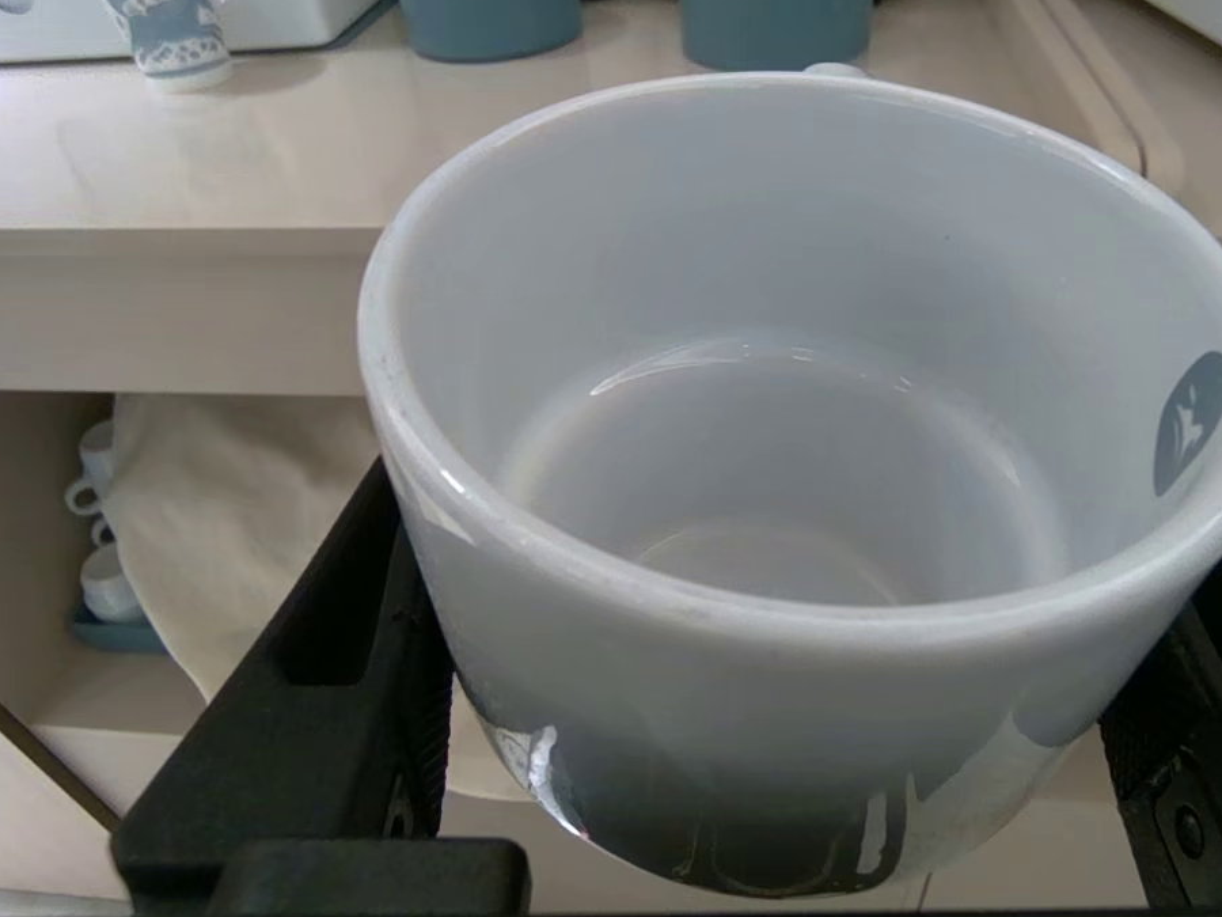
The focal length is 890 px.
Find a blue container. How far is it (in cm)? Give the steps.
Pixel: (481, 15)
Edge pixels: (405, 17), (580, 17)
Size in pixels = 580 - 405 = 175 px
Actual size ≈ 11.1 cm
Distance from the camera = focal length * actual size / size in pixels = 890 * 11.1 / 175 = 56.5 cm
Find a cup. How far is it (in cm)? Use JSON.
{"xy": [82, 497], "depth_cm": 82.7}
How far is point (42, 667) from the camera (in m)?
0.803
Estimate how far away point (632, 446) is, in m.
0.133
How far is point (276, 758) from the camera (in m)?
0.070
